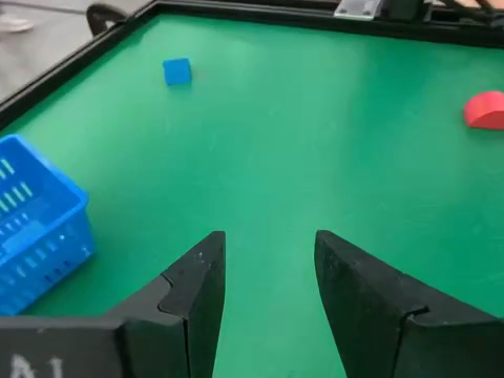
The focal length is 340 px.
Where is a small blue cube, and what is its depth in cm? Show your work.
Location: (176, 71)
Edges: (163, 73), (191, 70)
Size in the image = √((191 − 163)² + (73 − 70)²) = 28 px
Real size ≈ 3.1 cm
Depth = focal length × real size / size in the image = 340 × 3.1 / 28 = 37.6 cm
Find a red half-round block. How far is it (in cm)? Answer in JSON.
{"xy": [492, 110], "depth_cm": 28.7}
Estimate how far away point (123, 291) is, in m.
0.226
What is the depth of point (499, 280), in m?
0.208
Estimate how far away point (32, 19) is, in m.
2.901
